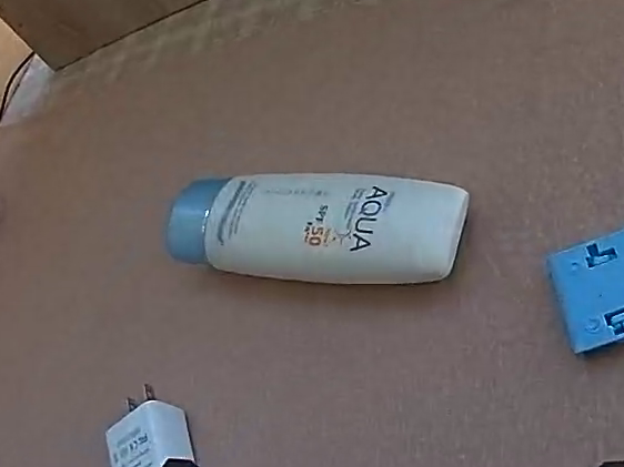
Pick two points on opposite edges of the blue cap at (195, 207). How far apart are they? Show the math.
Real span ≈ 3.9 cm
Edge pixels: (180, 260), (204, 178)
Span in the image = √((204 - 180)² + (260 - 178)²) = 85 px
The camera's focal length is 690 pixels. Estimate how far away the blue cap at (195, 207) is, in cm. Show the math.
Distance = focal length · real span / span in the image = 690 · 3.9 / 85 = 31.7 cm
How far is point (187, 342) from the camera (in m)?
0.309
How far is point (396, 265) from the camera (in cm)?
24.2
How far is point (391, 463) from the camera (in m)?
0.232
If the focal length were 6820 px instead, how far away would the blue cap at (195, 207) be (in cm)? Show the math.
Distance = focal length · real span / span in the image = 6820 · 3.9 / 85 = 312.9 cm
